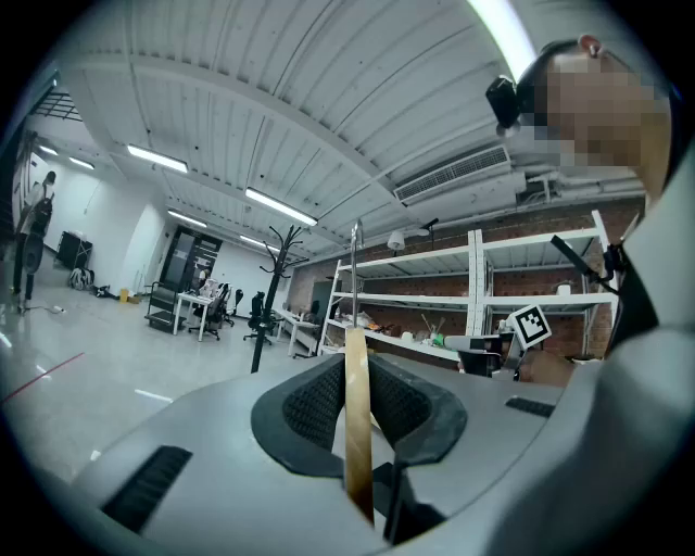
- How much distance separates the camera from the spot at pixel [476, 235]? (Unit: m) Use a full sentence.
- The distance from the camera to the spot at pixel [476, 235] is 1.081 meters.
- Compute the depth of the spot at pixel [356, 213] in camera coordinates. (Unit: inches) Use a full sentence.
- From the viewpoint of this photo, the spot at pixel [356, 213] is 109.6 inches away.
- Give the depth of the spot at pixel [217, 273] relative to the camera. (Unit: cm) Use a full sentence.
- The camera sees the spot at pixel [217, 273] at a depth of 477.4 centimeters.
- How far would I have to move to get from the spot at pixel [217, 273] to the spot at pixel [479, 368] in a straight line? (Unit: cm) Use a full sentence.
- The straight-line distance between the spot at pixel [217, 273] and the spot at pixel [479, 368] is 656.4 centimeters.
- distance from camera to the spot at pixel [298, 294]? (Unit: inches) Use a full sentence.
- From the viewpoint of this photo, the spot at pixel [298, 294] is 211.1 inches away.
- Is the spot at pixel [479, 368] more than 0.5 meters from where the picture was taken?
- no
